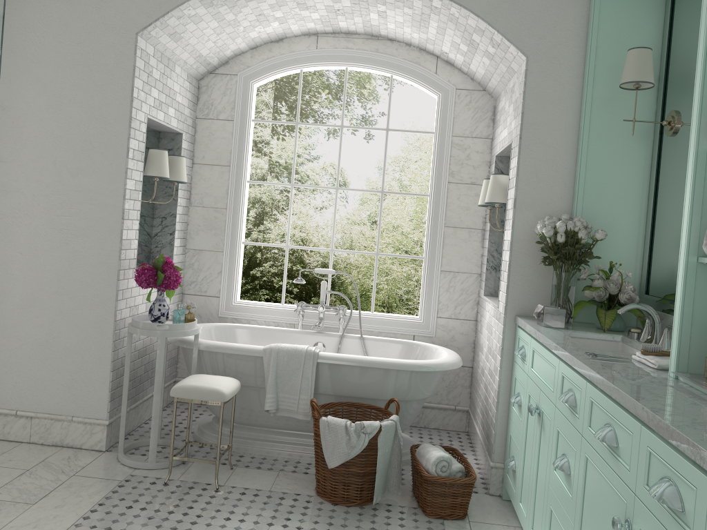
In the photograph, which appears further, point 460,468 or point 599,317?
point 460,468

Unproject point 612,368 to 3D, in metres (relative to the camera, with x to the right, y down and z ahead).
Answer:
(0.99, 0.50, 2.34)

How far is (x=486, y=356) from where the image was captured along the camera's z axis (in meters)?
4.38

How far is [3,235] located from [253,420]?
208 cm

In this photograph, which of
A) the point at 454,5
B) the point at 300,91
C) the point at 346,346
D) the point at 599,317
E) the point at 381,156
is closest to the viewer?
the point at 599,317

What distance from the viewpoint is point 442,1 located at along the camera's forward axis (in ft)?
12.7

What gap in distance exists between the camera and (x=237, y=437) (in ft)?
14.0

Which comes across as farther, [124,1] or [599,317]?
[124,1]

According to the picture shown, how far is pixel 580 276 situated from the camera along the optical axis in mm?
3655

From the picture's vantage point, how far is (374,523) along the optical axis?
3.34 meters

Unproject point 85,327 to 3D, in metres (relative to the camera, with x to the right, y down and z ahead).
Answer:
(-1.77, 0.58, 4.03)

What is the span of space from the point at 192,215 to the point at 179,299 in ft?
2.34

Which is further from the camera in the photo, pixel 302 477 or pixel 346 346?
pixel 346 346

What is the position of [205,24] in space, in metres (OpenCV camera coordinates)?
(-1.06, -1.53, 4.36)

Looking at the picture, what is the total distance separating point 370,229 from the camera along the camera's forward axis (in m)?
10.2

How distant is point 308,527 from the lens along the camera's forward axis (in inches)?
127

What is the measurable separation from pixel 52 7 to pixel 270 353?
2.69 metres

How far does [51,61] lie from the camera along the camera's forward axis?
4.03 metres

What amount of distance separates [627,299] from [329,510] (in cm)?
204

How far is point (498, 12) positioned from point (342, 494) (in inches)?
120

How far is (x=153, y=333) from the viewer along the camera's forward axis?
149 inches

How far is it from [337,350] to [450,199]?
154cm

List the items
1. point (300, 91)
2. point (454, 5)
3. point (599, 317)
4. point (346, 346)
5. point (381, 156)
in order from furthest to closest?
1. point (381, 156)
2. point (300, 91)
3. point (346, 346)
4. point (454, 5)
5. point (599, 317)
